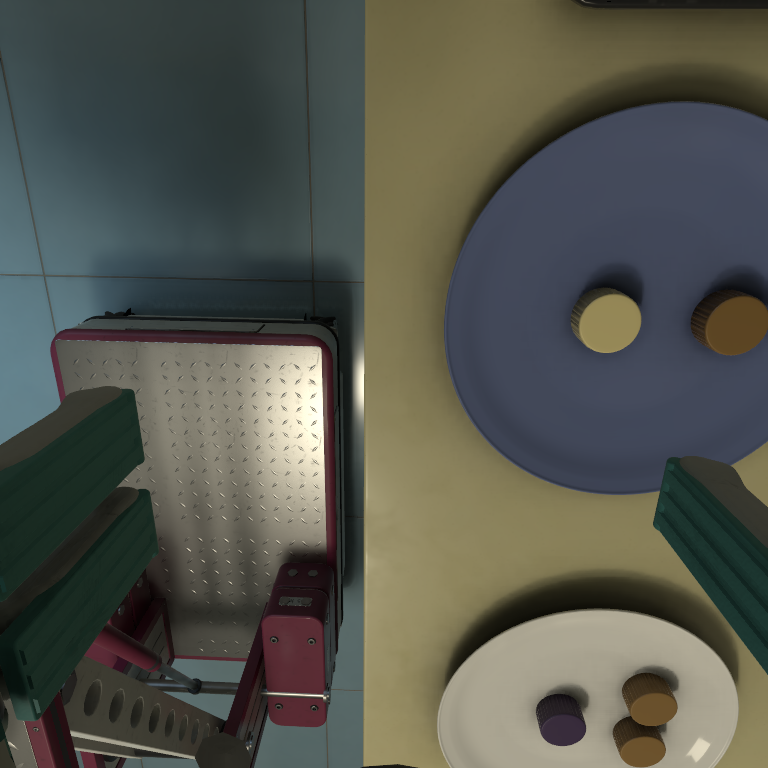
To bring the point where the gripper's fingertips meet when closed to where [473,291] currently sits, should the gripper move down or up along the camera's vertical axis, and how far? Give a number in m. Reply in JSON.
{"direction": "up", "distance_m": 0.070}

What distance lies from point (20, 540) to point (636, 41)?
0.982 feet

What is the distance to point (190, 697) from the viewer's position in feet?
5.472

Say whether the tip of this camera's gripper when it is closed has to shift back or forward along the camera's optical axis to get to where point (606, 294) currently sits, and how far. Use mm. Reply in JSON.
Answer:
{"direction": "forward", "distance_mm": 140}

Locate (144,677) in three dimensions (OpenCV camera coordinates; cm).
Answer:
(-49.5, 60.7, 114.2)

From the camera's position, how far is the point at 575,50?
25.4cm

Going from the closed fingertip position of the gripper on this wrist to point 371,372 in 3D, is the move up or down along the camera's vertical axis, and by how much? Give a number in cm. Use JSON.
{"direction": "up", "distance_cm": 3.0}

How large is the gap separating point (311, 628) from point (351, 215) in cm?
82.6

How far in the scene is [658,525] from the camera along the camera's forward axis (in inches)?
5.05

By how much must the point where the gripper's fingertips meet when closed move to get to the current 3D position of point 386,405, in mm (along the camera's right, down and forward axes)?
(-2, -11, 189)

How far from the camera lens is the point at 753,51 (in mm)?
251

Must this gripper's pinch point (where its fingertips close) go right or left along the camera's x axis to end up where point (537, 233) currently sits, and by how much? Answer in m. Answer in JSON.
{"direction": "right", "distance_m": 0.072}

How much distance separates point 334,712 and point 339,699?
0.185 feet

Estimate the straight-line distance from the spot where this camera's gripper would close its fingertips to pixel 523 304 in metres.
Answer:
0.184

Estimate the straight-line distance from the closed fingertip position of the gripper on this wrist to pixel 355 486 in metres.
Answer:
1.281

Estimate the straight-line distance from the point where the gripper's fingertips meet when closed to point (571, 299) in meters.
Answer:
0.195

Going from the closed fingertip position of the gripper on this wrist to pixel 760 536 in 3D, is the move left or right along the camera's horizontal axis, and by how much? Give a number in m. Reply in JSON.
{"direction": "right", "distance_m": 0.062}

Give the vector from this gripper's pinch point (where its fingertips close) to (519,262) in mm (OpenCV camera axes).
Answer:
(65, -85, 149)

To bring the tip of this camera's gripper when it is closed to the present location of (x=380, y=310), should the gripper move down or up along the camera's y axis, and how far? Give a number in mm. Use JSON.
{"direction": "up", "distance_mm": 63}

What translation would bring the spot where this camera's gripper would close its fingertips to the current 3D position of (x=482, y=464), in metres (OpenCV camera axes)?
(0.055, 0.025, 0.200)
